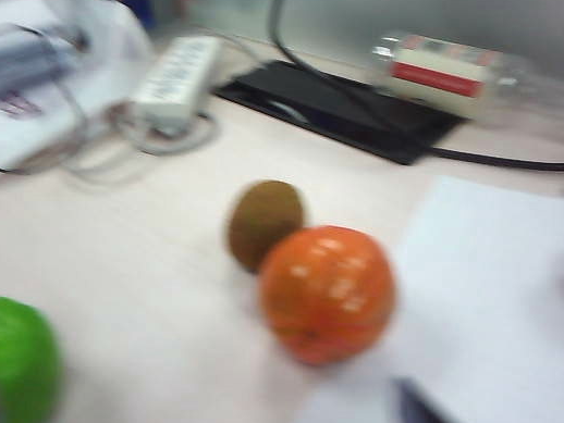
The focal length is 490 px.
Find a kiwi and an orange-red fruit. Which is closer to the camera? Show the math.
Kiwi: at (268, 213), depth ~ 33.4 cm
Orange-red fruit: at (326, 278), depth ~ 24.8 cm
Depths: 24.8 < 33.4
Closer: orange-red fruit
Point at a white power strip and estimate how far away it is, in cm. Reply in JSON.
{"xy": [169, 97], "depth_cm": 49.8}
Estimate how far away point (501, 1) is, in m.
0.455
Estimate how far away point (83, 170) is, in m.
0.482
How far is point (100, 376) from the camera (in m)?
0.298
